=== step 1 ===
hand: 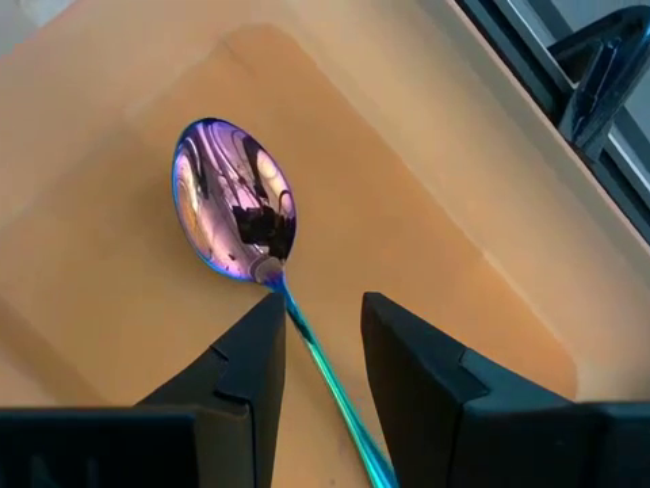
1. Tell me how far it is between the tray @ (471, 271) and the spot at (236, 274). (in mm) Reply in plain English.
They're about 114 millimeters apart.
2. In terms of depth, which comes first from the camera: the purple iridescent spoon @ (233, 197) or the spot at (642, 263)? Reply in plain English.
It looks like the purple iridescent spoon @ (233, 197) is nearer.
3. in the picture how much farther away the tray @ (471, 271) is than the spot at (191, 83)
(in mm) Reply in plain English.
About 38 millimeters further away.
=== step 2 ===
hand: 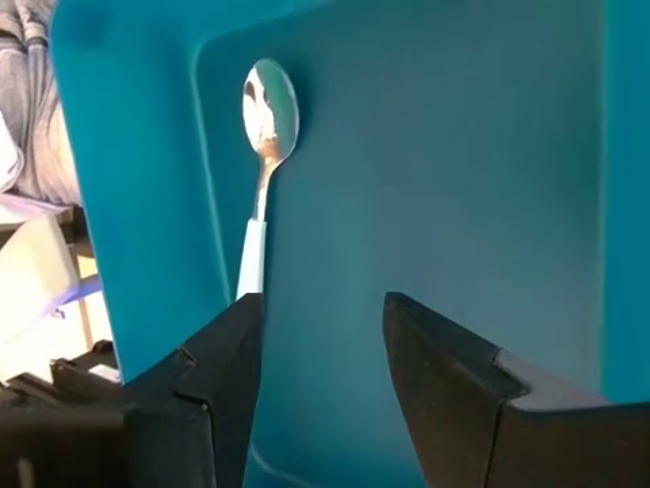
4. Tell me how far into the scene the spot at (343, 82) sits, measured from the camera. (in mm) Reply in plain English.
Roughly 175 millimeters from the viewpoint.
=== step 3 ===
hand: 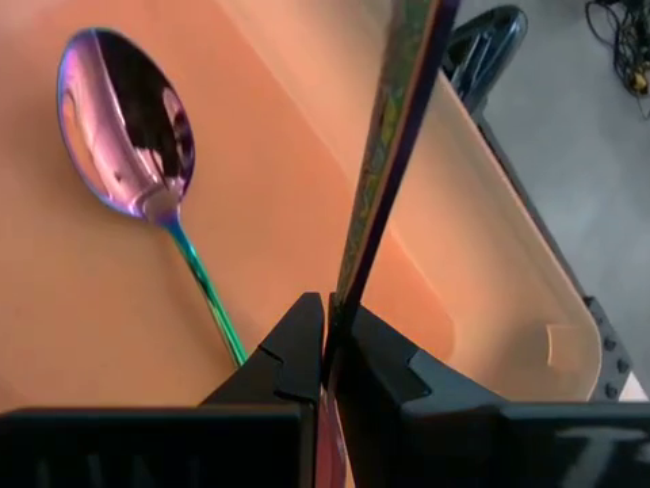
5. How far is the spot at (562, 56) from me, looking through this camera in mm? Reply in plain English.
Depth: 1996 millimeters.
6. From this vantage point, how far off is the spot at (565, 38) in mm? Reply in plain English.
Around 2018 millimeters.
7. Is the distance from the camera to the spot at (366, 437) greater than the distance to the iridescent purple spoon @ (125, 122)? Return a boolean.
false
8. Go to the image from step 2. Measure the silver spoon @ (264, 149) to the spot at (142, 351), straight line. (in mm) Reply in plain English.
About 106 millimeters.
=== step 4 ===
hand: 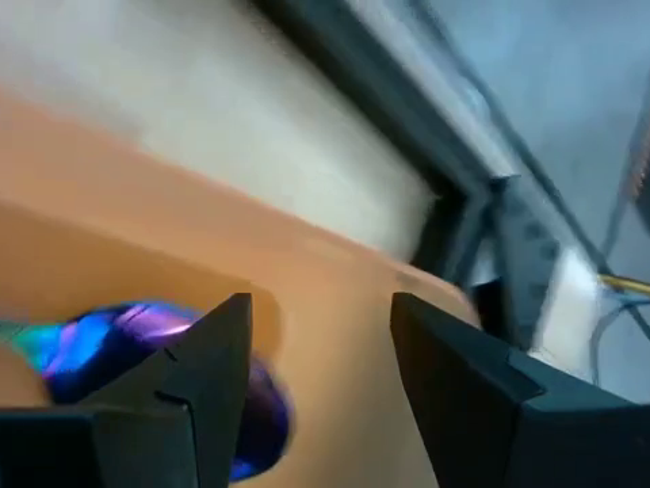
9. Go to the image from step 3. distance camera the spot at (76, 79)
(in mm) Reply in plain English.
The camera is 130 millimeters from the spot at (76, 79).
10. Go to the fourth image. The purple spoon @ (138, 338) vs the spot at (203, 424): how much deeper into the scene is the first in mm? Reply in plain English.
That's about 59 millimeters.
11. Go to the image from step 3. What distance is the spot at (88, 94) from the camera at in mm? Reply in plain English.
Close to 133 millimeters.
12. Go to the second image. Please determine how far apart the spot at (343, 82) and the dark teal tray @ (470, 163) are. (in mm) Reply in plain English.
It comes to 59 millimeters.
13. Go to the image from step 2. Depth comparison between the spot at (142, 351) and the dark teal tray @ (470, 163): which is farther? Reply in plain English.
The spot at (142, 351), I'd say.
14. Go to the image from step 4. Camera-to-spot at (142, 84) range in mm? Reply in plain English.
Looks like 123 millimeters.
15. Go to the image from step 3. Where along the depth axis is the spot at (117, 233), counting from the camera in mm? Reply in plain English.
The spot at (117, 233) sits about 156 millimeters away.
